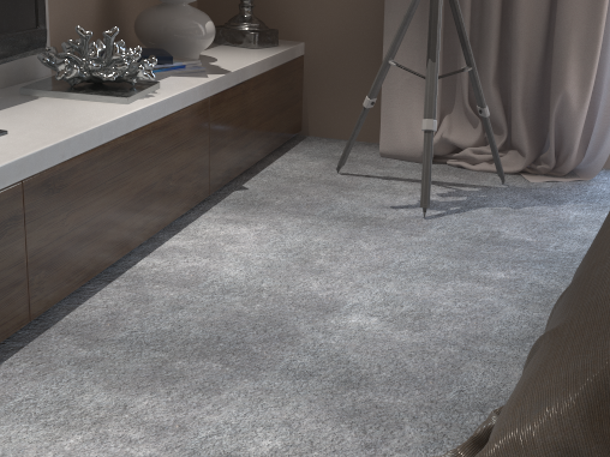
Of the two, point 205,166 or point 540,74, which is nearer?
point 205,166

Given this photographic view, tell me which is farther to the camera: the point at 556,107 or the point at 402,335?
the point at 556,107

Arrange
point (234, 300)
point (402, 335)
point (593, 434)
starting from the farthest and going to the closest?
point (234, 300) > point (402, 335) > point (593, 434)

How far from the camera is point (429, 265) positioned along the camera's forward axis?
2.96m

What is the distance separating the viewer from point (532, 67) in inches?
158

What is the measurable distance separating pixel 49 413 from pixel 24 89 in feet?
3.90

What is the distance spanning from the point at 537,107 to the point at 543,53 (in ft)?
0.69

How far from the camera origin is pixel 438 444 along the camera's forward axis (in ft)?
6.42

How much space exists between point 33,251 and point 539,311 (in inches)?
47.3

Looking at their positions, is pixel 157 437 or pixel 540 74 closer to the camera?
pixel 157 437

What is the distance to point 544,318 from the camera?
2595 millimetres

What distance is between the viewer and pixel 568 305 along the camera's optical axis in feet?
4.41

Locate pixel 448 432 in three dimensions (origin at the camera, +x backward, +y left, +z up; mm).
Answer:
(-2005, -272, -392)

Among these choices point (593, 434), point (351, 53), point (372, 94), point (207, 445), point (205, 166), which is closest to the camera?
point (593, 434)

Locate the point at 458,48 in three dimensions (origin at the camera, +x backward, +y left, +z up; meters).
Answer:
(-4.18, -0.60, 0.71)

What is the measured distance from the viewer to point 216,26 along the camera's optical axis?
4199 mm

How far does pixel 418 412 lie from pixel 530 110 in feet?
7.33

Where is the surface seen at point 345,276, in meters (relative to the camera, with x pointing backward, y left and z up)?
(-2.85, -0.11, -0.13)

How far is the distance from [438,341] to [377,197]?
127cm

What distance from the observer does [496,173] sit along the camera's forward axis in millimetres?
4075

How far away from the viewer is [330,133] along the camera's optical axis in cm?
453

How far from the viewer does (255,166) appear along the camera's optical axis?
3994 millimetres

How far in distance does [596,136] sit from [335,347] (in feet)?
6.85
